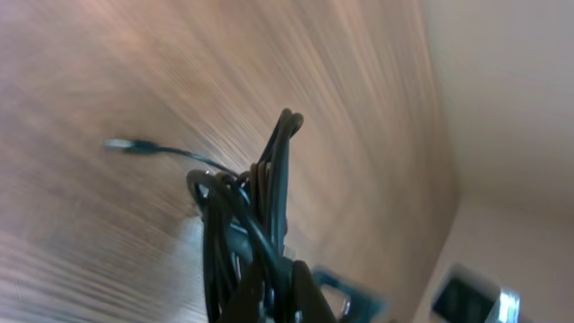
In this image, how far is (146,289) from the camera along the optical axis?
0.866 feet

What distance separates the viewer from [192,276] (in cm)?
29.6

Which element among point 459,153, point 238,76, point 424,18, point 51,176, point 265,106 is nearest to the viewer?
point 51,176

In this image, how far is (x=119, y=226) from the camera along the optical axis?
23.7cm

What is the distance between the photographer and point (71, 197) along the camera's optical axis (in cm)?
20.9

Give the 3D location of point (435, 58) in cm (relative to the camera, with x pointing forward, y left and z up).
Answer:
(58.1, -25.6, 17.8)

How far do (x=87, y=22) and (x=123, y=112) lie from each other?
0.057 meters

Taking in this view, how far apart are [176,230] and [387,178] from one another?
0.373 metres

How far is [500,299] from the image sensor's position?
22.4cm

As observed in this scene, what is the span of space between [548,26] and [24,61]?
572 mm

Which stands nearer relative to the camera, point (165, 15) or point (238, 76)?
point (165, 15)

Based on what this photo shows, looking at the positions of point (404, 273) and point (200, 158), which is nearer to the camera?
point (200, 158)

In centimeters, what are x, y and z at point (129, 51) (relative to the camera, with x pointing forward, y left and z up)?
(21.5, 10.3, 7.2)

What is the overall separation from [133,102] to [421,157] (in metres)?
0.549

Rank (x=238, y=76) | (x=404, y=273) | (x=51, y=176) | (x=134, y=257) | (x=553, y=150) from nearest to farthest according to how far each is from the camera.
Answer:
(x=51, y=176) < (x=134, y=257) < (x=238, y=76) < (x=553, y=150) < (x=404, y=273)

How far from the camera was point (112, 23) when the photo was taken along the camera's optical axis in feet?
0.670

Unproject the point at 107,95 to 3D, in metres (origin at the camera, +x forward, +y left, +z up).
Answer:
(0.211, 0.115, 0.042)

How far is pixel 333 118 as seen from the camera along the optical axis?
0.400m

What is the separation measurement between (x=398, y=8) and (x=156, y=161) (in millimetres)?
384

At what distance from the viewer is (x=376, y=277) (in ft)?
1.984

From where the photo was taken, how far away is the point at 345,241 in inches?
19.24

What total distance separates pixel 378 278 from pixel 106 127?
1.780 feet

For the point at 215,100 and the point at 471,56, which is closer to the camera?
the point at 215,100
